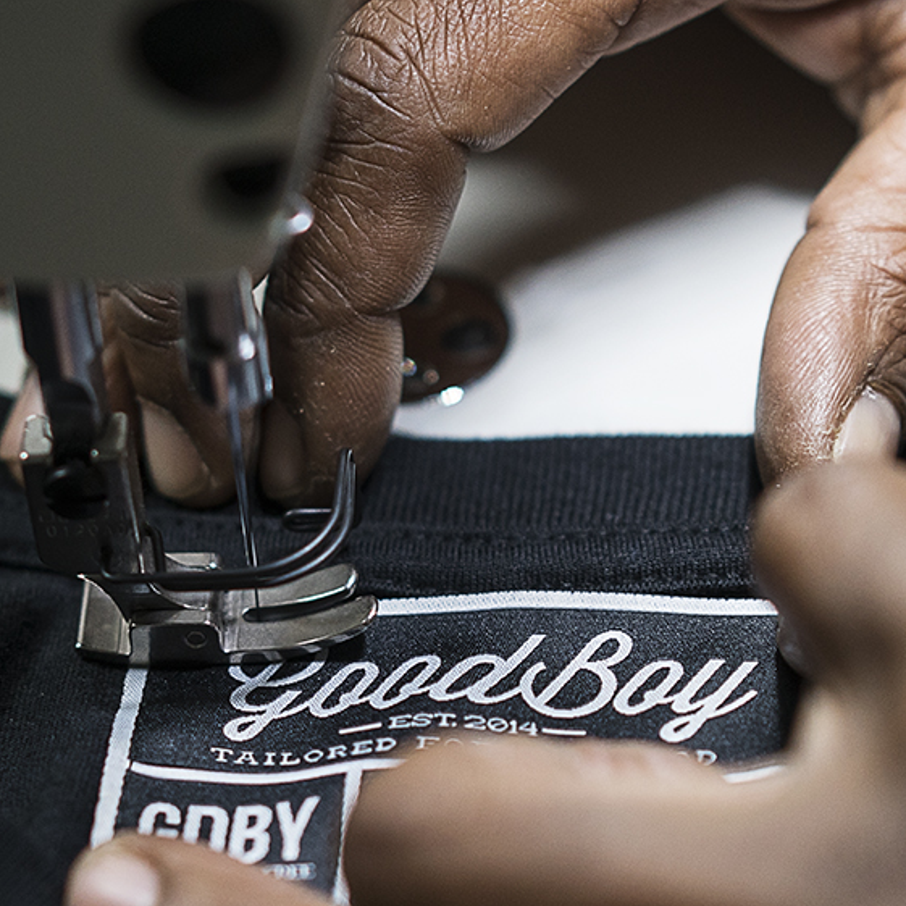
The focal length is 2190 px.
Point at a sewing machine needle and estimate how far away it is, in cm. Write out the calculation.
Pixel: (243, 475)
Opposite edges: (233, 396), (252, 567)
Apparent size = sqrt((252 - 233)**2 + (567 - 396)**2) = 172 px
Actual size ~ 1.4 cm
Distance = focal length * actual size / apparent size = 2190 * 1.4 / 172 = 17.8 cm
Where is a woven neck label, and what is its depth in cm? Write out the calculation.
Pixel: (423, 693)
Opposite edges: (104, 780), (772, 640)
Apparent size = sqrt((772 - 104)**2 + (780 - 640)**2) = 683 px
Actual size ~ 6.3 cm
Distance = focal length * actual size / apparent size = 2190 * 6.3 / 683 = 20.2 cm
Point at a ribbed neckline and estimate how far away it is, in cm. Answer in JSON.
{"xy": [583, 512], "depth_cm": 21.6}
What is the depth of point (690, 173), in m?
0.260
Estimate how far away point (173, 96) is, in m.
0.151
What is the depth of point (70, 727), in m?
0.202
